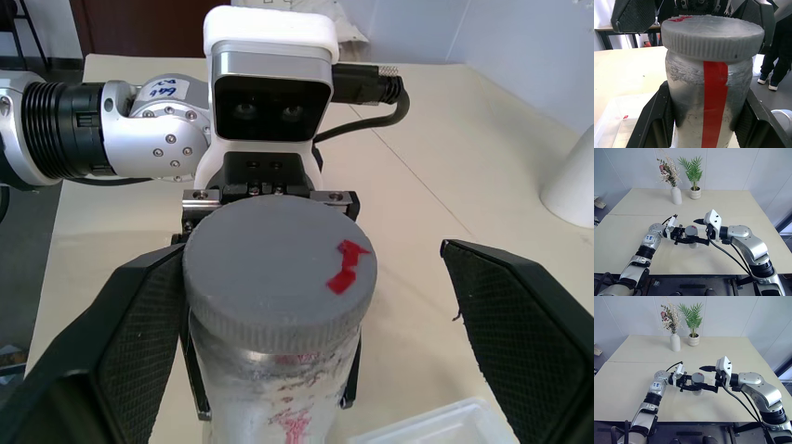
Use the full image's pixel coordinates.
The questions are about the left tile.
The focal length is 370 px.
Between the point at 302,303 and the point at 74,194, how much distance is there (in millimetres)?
380

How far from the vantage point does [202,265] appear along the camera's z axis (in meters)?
0.079

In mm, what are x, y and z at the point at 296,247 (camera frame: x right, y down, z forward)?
(0, 6, 86)

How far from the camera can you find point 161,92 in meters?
0.201

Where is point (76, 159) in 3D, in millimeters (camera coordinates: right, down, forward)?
(-123, -35, 203)

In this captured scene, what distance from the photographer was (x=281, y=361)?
0.249 ft

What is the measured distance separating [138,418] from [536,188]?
0.567 meters

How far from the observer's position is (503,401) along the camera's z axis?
7.7 cm

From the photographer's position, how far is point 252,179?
0.146 metres

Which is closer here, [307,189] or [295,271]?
[295,271]

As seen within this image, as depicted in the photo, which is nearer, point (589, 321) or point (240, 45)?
point (589, 321)

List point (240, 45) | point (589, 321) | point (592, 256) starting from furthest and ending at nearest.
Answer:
point (592, 256)
point (240, 45)
point (589, 321)

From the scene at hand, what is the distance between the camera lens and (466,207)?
0.449m

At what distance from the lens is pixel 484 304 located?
0.276 ft

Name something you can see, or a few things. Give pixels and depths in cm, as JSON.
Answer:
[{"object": "lid", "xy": [279, 273], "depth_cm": 7.9}]

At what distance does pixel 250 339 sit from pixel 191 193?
3.64 inches

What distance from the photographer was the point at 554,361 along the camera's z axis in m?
0.063

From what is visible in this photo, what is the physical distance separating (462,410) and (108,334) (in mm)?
262
